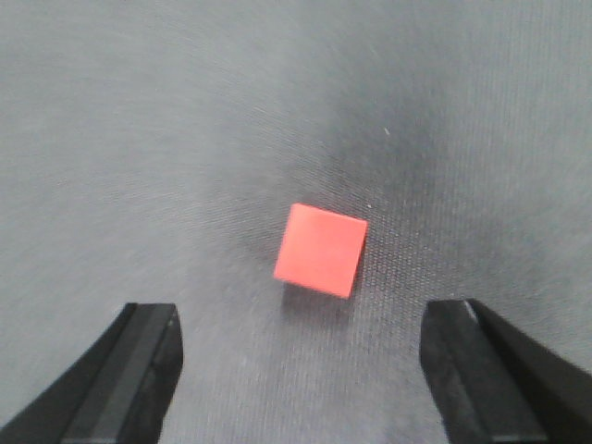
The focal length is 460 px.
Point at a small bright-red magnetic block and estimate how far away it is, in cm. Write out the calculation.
Pixel: (324, 240)
Endpoints: (283, 240), (358, 260)
Apparent size = √((358 − 283)² + (260 − 240)²) = 78 px
Actual size ≈ 3.5 cm
Distance from the camera = focal length × actual size / apparent size = 460 × 3.5 / 78 = 20.6 cm
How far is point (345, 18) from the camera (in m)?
0.256
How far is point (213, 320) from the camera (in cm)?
24.0
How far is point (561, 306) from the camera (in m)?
0.220
